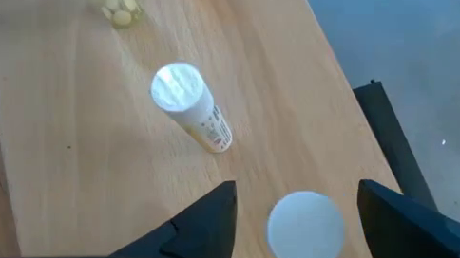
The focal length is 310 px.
If the photo were rotated 180 degrees, which side of the small white bottle at (x=182, y=93) would the white cap at (x=306, y=225) be on, right or left?
Answer: left
Would a person facing the camera see the white cap at (x=306, y=225) to the left of the small white bottle at (x=182, y=93)?
Answer: yes
